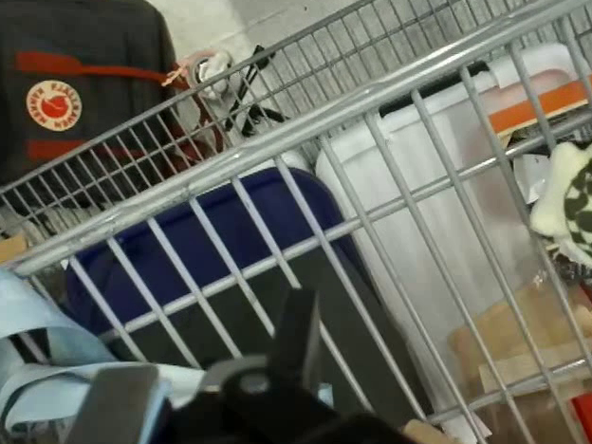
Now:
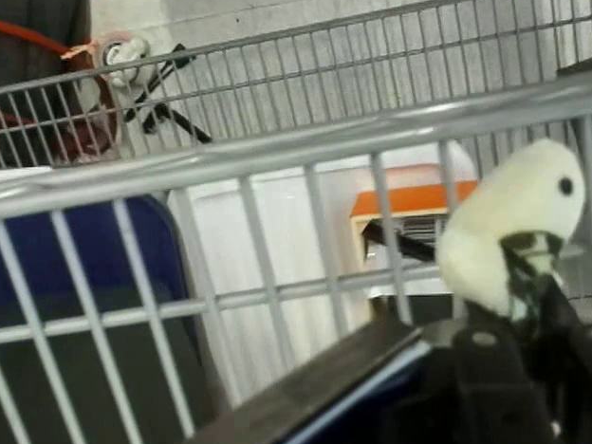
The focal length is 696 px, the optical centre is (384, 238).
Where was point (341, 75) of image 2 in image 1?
[410, 31]
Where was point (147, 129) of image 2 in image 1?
[247, 133]
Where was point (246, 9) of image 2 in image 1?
out of view
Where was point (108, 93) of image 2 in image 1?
[205, 109]
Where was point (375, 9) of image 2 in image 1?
out of view
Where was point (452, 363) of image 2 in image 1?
on the gripper
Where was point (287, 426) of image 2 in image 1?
on the gripper
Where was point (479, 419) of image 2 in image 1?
on the gripper
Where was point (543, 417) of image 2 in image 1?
on the gripper
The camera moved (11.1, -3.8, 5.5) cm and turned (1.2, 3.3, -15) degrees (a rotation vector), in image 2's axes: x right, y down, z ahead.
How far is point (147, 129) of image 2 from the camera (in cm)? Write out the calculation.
Same point in image 1: (247, 133)
Lens distortion: small
Corrected for the turn = (247, 133) rotated by (-1.2, -3.3, 15) degrees = (236, 109)
Disparity in x = 236 - 147 = 89 px
Pixels from centre = 236 - 384 = -148 px
Depth = (focal length * move right - pixels from centre * move ahead) / disparity = (696 * 11.1 - (-148) * 5.5) / 89 = (7725.6 - (-814)) / 89 = 8539.6 / 89 = 96.0 cm
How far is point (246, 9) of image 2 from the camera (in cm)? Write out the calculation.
Same point in image 1: out of view, so can't triangulate
Depth: about 90.5 cm
